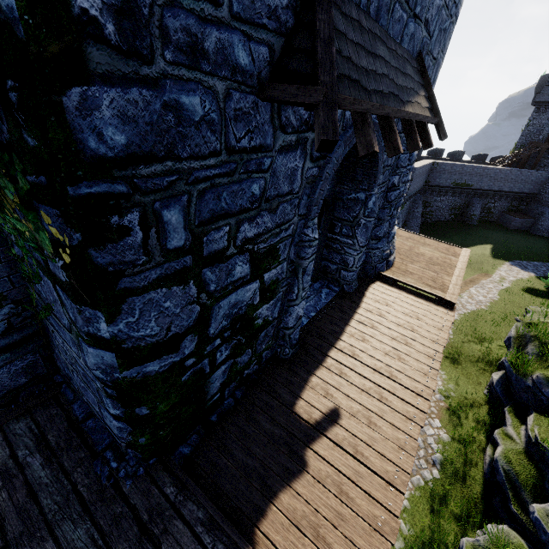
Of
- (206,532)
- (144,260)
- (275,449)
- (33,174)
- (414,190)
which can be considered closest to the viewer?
(33,174)

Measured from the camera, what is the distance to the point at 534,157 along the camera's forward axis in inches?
1411

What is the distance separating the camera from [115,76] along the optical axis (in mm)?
1709

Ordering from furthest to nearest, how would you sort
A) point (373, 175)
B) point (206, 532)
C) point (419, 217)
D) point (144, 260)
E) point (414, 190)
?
point (419, 217), point (414, 190), point (373, 175), point (206, 532), point (144, 260)

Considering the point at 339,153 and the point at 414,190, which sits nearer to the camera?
the point at 339,153

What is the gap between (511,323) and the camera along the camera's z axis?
17062 mm

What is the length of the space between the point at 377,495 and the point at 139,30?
5608 millimetres

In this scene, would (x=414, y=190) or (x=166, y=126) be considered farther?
(x=414, y=190)

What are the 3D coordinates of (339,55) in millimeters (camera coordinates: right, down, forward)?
(651, -2202, 2758)

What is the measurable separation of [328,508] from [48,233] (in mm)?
4519

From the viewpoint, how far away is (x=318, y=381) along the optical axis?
5.40 m

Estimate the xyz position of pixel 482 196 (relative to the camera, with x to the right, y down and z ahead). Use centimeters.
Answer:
(2641, -996, 3484)

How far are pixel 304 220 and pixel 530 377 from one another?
1112 cm

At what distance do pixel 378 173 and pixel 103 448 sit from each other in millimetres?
7325

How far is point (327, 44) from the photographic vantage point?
8.07ft

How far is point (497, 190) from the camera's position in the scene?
34.1m

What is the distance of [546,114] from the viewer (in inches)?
1361

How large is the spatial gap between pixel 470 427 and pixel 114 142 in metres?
13.8

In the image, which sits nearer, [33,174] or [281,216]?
[33,174]

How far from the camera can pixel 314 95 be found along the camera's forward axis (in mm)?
2375

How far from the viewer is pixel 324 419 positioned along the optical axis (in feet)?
15.6

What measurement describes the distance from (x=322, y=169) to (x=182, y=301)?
115 inches

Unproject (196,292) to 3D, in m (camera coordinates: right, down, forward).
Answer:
(-0.88, 0.21, 3.08)
